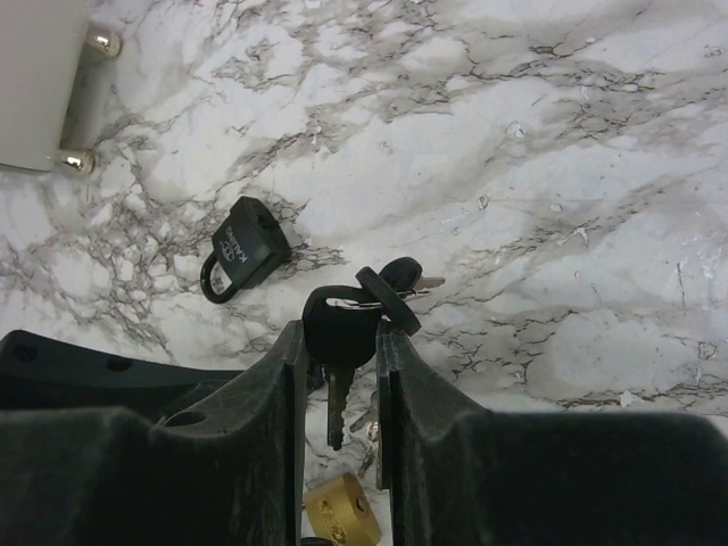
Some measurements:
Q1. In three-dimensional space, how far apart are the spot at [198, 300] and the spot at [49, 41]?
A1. 26.9 centimeters

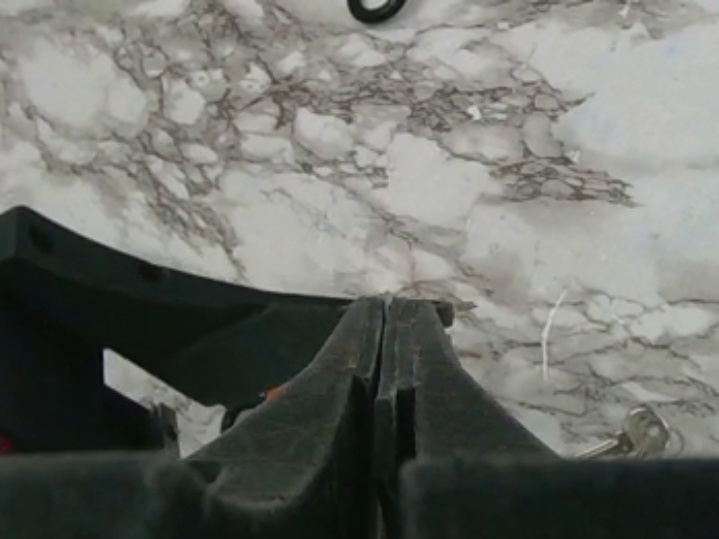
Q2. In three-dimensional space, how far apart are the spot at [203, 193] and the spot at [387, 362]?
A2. 36.0 centimeters

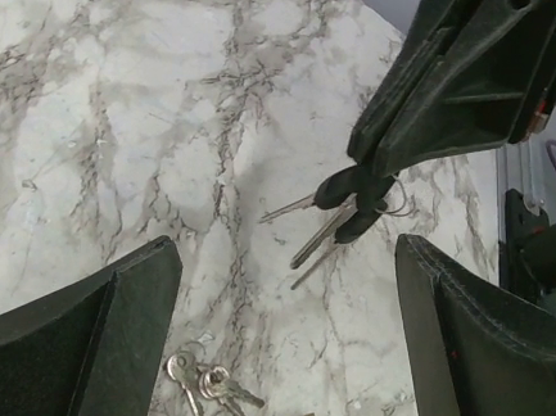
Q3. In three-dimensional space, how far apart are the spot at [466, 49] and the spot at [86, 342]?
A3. 15.4 centimeters

